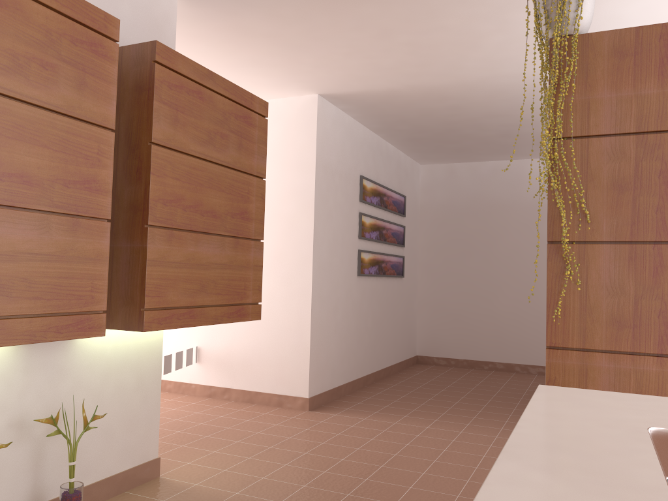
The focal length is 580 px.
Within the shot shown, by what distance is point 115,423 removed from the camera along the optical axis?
2.69m

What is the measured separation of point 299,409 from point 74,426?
2418 millimetres

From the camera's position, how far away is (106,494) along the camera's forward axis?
8.64 feet

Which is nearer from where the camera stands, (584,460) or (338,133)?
(584,460)

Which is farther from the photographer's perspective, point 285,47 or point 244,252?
point 285,47

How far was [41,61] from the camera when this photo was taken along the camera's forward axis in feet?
6.21

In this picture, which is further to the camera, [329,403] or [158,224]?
[329,403]

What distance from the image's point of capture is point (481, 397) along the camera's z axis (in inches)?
205

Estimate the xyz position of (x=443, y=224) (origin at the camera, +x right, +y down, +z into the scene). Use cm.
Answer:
(136, -33, 718)

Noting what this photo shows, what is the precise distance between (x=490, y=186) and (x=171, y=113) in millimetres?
5188

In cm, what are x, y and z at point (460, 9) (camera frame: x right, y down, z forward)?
(68, -129, 311)

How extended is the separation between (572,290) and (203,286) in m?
1.59

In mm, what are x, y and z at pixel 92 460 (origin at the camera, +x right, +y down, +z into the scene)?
(-1072, 933, 2567)

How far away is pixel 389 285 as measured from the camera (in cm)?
624

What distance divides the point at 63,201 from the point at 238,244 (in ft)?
3.51

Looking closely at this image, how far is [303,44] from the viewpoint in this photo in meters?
3.63

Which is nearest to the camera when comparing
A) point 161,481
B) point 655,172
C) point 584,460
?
point 584,460

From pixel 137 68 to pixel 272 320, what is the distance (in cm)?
263

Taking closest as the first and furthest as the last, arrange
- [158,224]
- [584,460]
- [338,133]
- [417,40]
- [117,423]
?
[584,460], [158,224], [117,423], [417,40], [338,133]

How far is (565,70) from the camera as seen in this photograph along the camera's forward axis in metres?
2.18

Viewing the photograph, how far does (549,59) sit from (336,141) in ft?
9.29

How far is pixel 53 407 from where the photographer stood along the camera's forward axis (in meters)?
2.38

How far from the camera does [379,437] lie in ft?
12.5
